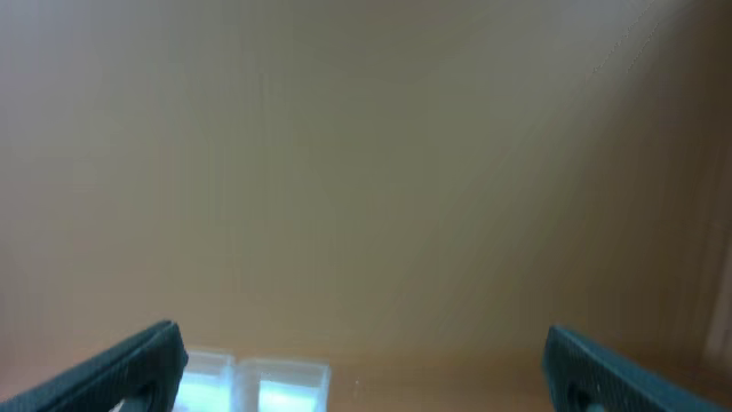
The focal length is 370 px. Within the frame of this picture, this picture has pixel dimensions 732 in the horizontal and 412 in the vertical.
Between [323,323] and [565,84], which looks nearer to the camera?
[565,84]

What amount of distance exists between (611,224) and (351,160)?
45.0 cm

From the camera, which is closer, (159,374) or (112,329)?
(159,374)

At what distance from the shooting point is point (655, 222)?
2.013ft

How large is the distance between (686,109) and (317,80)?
0.578 meters

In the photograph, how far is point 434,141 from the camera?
60.5 cm

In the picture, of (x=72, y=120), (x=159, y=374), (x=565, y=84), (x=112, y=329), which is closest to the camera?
(x=159, y=374)

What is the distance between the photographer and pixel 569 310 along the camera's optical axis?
25.93 inches

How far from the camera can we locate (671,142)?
582 mm

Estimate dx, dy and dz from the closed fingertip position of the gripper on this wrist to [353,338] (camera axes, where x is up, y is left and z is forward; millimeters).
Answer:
(-217, 16, 604)

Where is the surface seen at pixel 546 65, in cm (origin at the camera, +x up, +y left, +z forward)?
(21.4, -28.3, 56.7)

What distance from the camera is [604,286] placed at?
2.116ft

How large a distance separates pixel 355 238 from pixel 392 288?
116mm

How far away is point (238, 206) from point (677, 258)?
2.494ft

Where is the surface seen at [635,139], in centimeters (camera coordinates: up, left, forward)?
(10.5, -43.5, 58.5)

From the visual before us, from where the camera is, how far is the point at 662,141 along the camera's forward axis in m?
0.582

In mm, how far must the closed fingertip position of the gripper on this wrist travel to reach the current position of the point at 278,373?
456

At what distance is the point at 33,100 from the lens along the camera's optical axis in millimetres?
633

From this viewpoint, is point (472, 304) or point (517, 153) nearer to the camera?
point (517, 153)

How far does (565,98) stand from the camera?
57.7cm

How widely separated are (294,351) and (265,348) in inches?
2.22

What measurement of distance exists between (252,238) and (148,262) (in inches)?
8.25

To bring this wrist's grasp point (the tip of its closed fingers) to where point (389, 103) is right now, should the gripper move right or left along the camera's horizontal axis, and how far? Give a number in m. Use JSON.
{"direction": "right", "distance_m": 0.043}

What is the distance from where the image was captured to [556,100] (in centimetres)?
57.9

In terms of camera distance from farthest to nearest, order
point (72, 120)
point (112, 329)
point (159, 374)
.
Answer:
point (112, 329), point (72, 120), point (159, 374)

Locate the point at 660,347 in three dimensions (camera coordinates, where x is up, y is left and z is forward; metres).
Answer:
(-0.257, -0.537, 0.661)

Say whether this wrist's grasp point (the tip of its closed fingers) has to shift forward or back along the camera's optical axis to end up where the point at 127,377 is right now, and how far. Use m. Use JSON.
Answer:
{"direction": "back", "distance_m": 0.020}
